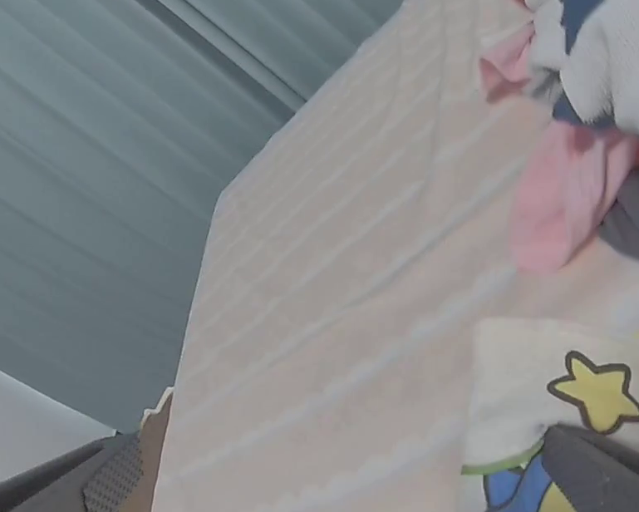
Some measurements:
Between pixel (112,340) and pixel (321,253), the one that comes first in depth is pixel (321,253).
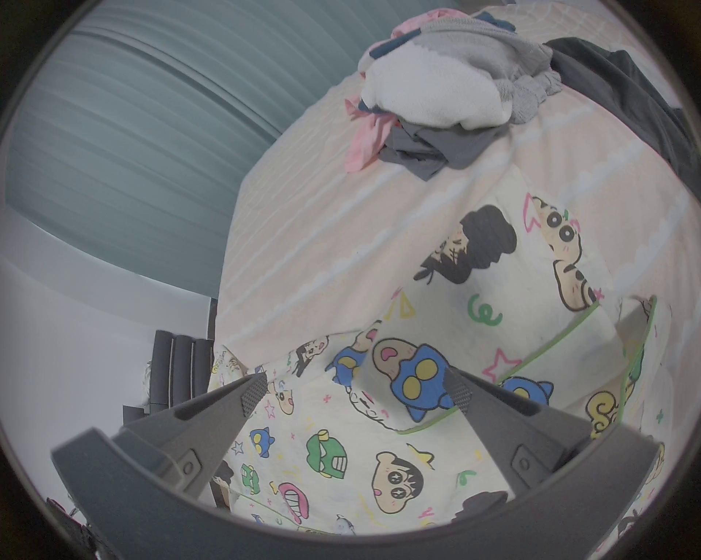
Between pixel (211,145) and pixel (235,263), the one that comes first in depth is pixel (235,263).
